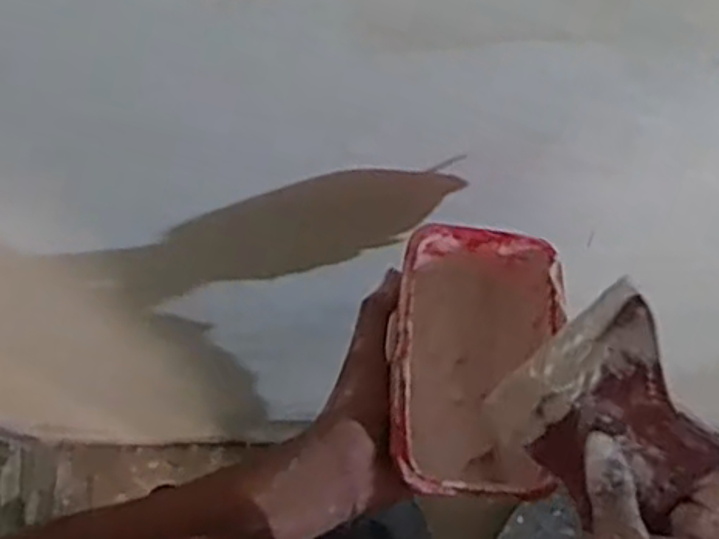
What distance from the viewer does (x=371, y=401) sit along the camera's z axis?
57.3cm

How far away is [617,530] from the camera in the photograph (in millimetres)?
447

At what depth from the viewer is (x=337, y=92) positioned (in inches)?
19.86

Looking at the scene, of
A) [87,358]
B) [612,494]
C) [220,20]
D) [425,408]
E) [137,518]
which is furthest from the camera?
[87,358]

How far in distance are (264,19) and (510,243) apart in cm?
22.7

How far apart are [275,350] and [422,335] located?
2.006ft

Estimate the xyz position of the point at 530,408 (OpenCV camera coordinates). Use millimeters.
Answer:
(99, 80, 530)

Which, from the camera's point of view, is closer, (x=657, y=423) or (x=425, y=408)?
(x=657, y=423)

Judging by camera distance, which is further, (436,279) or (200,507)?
(436,279)

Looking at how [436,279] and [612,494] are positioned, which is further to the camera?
[436,279]

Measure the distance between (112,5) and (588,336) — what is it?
29.8 cm

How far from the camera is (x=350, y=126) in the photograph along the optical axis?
0.545m

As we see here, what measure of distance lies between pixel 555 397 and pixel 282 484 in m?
0.173

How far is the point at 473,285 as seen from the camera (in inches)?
24.12

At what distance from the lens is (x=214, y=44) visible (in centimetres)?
43.1

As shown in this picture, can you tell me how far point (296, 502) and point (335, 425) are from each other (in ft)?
0.173

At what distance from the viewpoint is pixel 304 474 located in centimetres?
56.2

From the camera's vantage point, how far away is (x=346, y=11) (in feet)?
1.371

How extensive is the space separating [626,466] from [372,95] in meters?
0.242

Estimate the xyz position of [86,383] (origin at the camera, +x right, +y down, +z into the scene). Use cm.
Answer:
(-46.4, 19.3, 154.1)

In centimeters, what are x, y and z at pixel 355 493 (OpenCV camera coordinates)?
(-0.2, 14.0, 57.1)

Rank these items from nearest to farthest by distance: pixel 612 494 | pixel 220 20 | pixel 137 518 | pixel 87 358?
1. pixel 220 20
2. pixel 612 494
3. pixel 137 518
4. pixel 87 358

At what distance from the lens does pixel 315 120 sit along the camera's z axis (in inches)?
20.94
